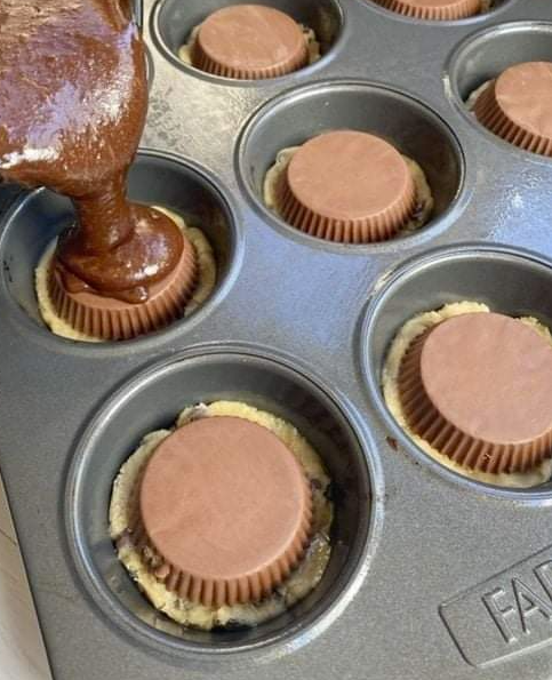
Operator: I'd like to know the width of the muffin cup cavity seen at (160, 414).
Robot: 0.072 meters
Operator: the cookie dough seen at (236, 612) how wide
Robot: 0.051 meters
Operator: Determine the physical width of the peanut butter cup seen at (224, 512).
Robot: 0.043 meters
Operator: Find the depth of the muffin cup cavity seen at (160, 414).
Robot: 0.310 meters
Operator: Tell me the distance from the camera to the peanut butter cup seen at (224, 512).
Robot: 0.282 meters
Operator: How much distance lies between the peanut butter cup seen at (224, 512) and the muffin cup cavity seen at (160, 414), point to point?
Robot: 0.039 meters
